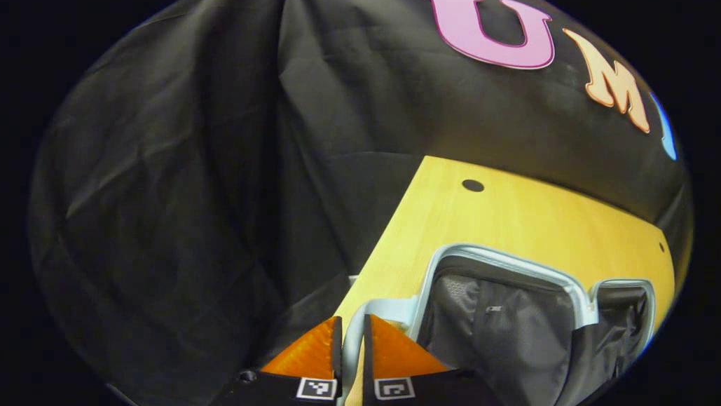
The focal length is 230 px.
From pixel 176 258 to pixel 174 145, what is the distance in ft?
0.803

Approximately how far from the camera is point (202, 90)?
11.94 inches

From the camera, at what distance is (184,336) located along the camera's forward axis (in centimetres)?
30.2

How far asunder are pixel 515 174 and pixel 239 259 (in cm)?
77.0

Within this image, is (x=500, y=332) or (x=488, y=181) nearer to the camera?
(x=500, y=332)

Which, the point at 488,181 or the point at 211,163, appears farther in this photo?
the point at 488,181

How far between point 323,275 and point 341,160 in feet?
1.557

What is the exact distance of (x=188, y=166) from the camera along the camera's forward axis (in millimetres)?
328

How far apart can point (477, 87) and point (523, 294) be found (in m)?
0.490

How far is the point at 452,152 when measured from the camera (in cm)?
56.2

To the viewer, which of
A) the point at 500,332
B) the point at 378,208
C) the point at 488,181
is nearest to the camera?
the point at 500,332

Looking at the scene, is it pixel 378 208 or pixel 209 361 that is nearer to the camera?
pixel 209 361

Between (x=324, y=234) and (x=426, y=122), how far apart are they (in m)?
0.513

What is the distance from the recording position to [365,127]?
58.8cm

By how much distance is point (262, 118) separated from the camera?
0.476m

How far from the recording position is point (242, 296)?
19.20 inches

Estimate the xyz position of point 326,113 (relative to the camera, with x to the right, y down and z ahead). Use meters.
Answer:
(-0.091, -0.279, 0.567)

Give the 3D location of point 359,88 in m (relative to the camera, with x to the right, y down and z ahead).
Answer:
(-0.002, -0.345, 0.523)

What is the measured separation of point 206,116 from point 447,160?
1.955 feet

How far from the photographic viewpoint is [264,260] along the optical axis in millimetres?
569

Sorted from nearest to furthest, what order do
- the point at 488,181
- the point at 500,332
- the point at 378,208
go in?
1. the point at 500,332
2. the point at 488,181
3. the point at 378,208

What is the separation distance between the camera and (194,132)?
0.321 m

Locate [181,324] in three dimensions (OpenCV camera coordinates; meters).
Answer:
(-0.400, 0.290, 0.304)
